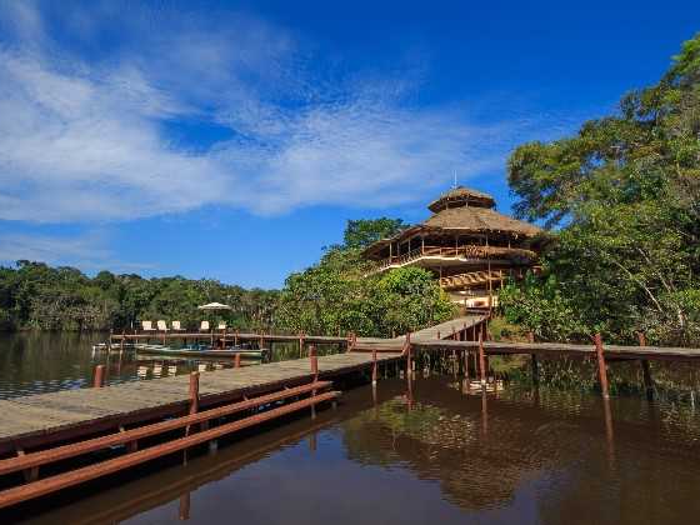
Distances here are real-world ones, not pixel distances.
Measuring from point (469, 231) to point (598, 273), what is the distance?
12.7m

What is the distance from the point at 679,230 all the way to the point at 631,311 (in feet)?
12.9

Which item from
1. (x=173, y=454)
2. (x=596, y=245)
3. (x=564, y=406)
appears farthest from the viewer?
(x=596, y=245)

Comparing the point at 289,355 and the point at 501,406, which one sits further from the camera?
the point at 289,355

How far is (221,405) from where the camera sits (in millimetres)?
10856

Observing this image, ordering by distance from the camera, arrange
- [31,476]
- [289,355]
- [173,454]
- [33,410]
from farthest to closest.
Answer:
[289,355], [173,454], [33,410], [31,476]

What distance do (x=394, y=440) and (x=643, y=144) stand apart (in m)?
24.4

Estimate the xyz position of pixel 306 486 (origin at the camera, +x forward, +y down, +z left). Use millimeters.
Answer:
(7956, 3916, 756)

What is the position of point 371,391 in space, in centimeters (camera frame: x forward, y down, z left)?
(1722, 487, -81)

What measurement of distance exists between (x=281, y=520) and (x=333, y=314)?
21.3m

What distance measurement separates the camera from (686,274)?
19.2 m

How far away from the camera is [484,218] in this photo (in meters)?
36.0

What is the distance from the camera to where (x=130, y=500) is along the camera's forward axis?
7.16 metres

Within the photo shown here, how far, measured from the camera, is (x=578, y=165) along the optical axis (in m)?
28.0

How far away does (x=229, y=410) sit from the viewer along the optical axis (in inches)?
387

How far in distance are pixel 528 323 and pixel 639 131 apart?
12955mm

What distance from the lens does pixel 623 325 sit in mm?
20281

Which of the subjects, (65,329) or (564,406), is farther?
(65,329)

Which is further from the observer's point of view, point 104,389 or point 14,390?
point 14,390

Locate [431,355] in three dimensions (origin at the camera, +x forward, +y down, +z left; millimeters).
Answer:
(22945, 4646, -4069)

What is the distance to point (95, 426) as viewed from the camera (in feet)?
24.5

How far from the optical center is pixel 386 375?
69.9ft

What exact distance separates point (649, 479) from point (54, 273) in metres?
78.0
